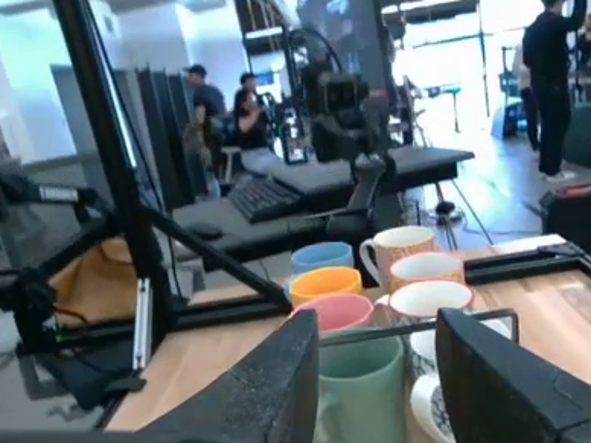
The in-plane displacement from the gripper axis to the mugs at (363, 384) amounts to 1.2 centimetres right and 19.1 centimetres down.
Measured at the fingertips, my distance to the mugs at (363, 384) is 30.4 centimetres.
